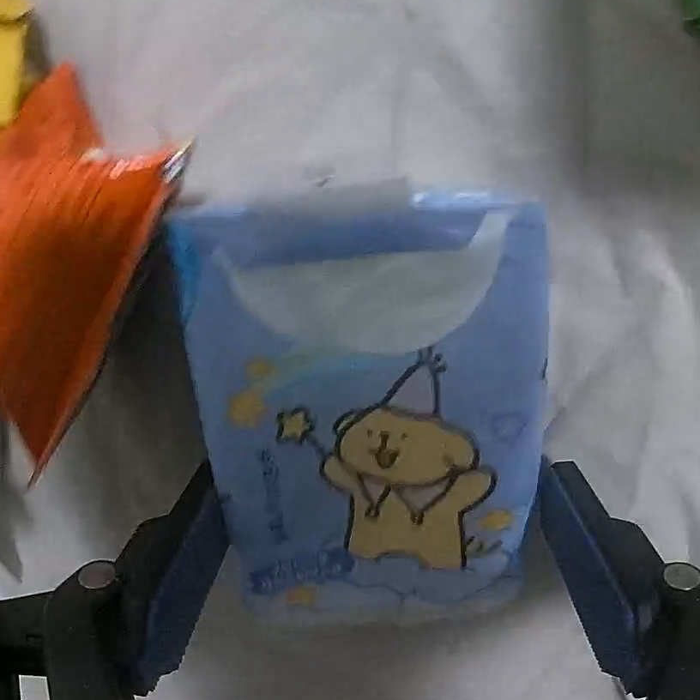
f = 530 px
Prompt: Which way, right or left, should the robot turn its wrist to bring the orange bag at pixel x=55, y=222 to the middle of the picture?
Response: Left

Prompt: Hooking the orange bag at pixel x=55, y=222 and towing it leftward across the picture would take it which way, away from the centre or toward the centre?
Response: Away from the centre

